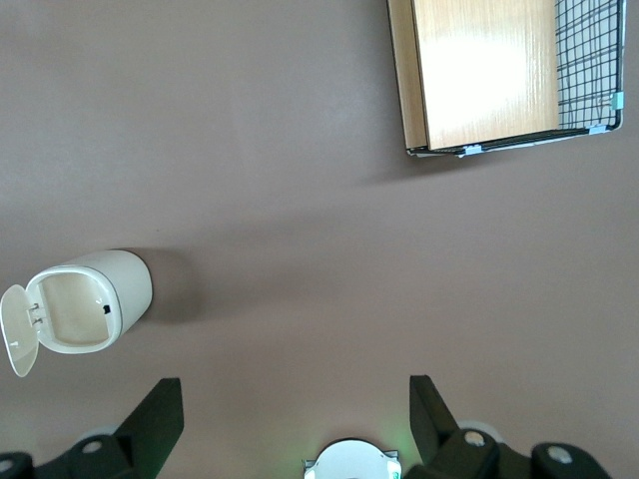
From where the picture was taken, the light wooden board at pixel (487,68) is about 44.2 cm away.
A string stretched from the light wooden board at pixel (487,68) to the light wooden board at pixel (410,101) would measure 13.7 cm.
